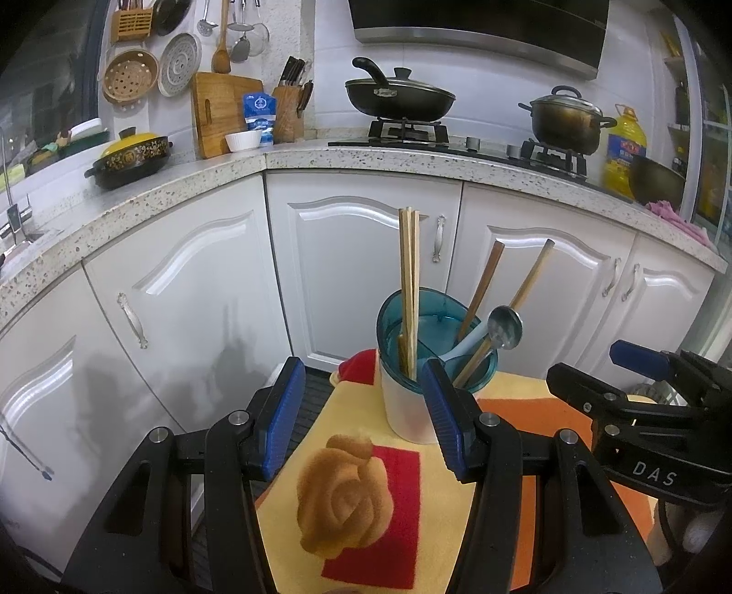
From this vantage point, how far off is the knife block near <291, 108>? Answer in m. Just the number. 0.766
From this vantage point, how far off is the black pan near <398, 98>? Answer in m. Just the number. 0.565
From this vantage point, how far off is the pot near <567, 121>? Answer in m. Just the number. 0.476
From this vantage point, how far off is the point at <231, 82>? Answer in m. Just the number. 0.622
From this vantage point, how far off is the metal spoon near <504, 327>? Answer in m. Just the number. 0.231
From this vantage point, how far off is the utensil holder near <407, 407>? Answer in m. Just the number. 0.245
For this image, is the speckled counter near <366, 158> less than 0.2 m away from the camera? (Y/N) N
